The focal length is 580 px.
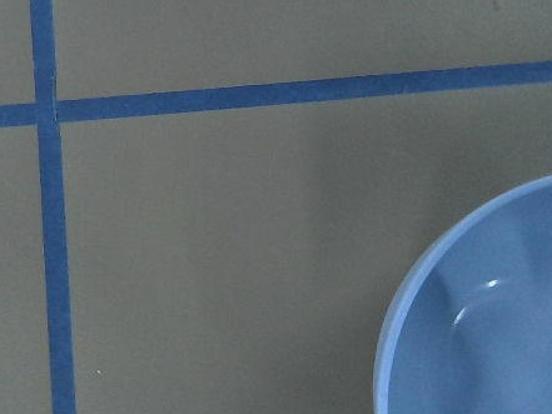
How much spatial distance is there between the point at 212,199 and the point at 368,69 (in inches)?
3.60

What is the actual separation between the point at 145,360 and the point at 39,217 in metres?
0.078

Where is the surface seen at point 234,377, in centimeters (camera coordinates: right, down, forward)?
(-1.8, 7.4, 25.2)

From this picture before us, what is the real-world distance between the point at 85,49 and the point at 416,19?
0.149 meters

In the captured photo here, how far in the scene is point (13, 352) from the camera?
0.804ft

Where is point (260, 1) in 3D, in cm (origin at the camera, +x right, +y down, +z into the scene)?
(-0.7, -9.3, 26.0)

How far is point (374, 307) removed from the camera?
0.259m

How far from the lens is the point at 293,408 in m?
0.254

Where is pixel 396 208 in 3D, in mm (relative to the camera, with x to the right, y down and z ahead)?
(53, 0, 261)

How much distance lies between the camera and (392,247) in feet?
0.855

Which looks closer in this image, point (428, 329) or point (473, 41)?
point (428, 329)

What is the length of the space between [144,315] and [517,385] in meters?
0.161

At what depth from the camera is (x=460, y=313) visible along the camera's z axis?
0.251 m

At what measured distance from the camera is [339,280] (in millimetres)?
258

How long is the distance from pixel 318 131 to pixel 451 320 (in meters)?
0.098

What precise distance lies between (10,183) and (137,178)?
55mm

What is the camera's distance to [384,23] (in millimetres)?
264

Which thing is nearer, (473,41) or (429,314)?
(429,314)

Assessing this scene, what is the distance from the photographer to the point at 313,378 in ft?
0.837

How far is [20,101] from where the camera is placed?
0.250m
